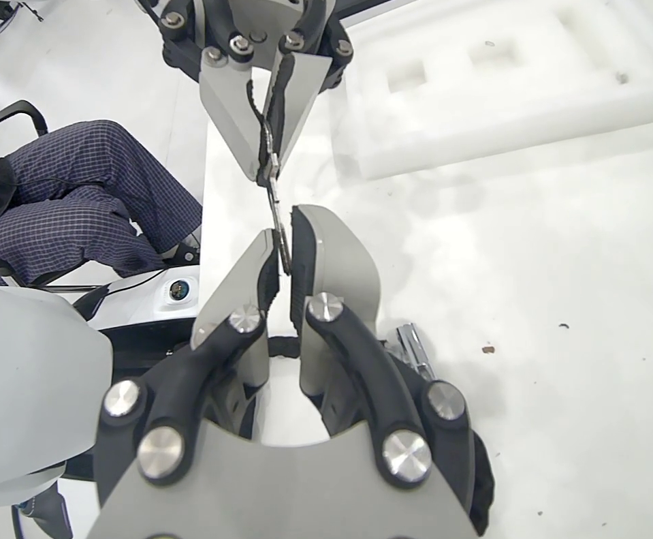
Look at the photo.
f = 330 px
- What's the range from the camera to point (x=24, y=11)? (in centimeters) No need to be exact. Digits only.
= 212
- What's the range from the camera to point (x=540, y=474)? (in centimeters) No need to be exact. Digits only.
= 25
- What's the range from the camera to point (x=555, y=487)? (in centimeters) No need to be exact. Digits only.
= 25
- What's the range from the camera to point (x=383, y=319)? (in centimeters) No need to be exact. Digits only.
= 32
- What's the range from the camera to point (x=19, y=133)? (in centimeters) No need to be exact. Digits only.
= 154
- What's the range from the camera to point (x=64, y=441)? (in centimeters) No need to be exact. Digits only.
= 33
